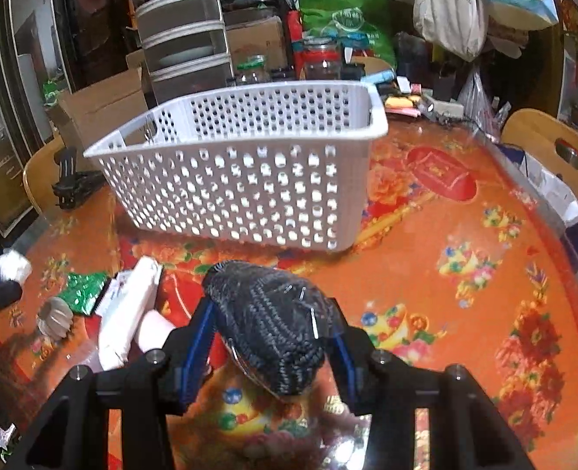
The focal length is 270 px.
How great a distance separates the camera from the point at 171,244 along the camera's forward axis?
28.8 centimetres

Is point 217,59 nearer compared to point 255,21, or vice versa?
point 217,59

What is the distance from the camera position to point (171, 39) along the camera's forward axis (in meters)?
0.494

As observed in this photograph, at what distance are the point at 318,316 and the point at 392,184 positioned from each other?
0.955 feet

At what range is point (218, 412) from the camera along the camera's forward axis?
151 mm

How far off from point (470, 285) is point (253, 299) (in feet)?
0.705

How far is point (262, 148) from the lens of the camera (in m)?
0.176

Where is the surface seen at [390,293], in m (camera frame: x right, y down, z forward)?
(0.088, 0.050, 0.215)

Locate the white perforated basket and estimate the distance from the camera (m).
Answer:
(244, 196), 0.211 m

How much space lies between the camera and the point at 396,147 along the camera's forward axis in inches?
16.65

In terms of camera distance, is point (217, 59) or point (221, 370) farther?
point (217, 59)

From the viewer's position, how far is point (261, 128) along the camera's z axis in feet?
1.223

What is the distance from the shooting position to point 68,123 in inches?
15.04

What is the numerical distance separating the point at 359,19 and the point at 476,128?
0.667m

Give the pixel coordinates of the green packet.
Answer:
(85, 286)

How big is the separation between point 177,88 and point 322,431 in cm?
74.4

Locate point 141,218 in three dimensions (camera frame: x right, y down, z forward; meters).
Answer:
(-0.170, -0.019, 0.277)

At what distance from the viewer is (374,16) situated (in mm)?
774

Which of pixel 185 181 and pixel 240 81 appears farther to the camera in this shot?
pixel 240 81
